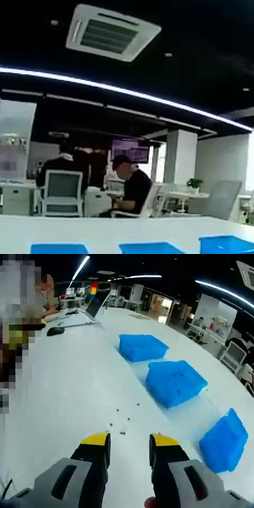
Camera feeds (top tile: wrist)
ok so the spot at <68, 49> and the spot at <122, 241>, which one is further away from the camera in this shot The spot at <68, 49>
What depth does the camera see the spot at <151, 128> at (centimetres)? 586 centimetres
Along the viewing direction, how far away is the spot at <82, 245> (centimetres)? 46 centimetres
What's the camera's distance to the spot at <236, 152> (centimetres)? 469 centimetres
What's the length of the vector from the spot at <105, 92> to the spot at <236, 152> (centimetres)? 308 centimetres
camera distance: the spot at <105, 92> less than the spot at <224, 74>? No
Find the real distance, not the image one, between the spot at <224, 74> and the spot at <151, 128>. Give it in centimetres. 288 centimetres
